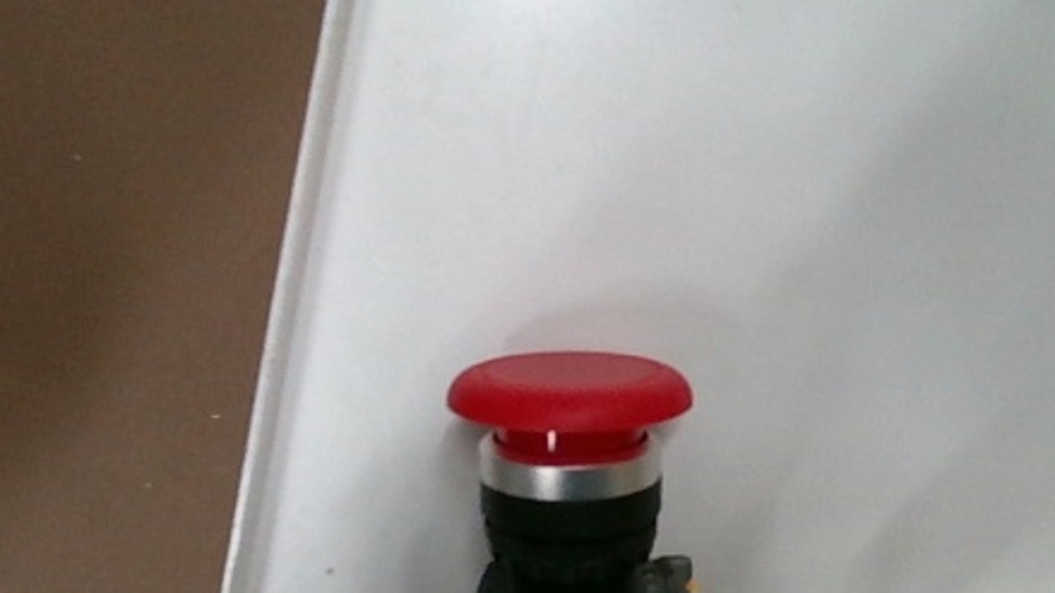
* **the red cap at x=553, y=406 tip-to-tip length (cm):** 4.0
